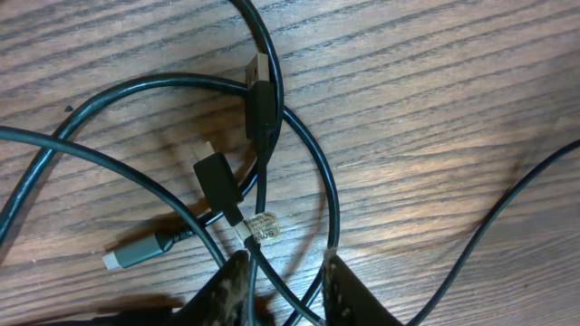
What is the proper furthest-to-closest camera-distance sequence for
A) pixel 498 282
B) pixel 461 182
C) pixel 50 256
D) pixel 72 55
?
pixel 498 282
pixel 461 182
pixel 50 256
pixel 72 55

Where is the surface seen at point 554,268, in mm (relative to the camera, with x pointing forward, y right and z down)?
(180, 162, 65)

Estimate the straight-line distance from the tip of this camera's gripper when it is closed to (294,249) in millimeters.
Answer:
53

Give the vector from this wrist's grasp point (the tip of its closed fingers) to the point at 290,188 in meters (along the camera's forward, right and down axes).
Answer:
(0.043, 0.001, -0.022)

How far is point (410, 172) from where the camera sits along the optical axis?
14.5 centimetres

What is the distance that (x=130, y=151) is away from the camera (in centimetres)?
12.2

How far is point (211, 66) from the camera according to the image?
0.118m

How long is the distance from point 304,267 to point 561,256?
15.9 cm

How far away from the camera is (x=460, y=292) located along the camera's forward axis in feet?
0.569

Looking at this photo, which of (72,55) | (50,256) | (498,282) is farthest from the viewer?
(498,282)

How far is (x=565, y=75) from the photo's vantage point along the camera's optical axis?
0.143 m

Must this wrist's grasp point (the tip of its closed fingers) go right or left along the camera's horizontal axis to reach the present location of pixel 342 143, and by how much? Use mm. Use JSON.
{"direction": "right", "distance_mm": 24}

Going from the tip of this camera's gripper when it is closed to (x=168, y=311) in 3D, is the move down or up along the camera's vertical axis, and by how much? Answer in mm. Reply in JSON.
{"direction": "down", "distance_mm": 40}

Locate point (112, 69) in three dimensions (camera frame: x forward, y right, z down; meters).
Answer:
(0.112, -0.069, -0.036)

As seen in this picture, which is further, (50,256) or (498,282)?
(498,282)

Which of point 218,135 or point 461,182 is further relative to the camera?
point 461,182

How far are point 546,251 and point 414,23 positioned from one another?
15.9cm

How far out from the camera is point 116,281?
5.42 inches

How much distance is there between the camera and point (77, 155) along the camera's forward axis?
106 millimetres

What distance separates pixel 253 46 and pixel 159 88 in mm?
41

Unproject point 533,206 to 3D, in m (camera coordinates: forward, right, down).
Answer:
(0.163, 0.136, 0.025)

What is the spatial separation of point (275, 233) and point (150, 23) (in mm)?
92

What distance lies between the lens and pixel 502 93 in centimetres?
14.1

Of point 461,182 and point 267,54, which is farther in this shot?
point 461,182

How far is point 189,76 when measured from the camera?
0.114m

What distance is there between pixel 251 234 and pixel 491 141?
0.127 meters
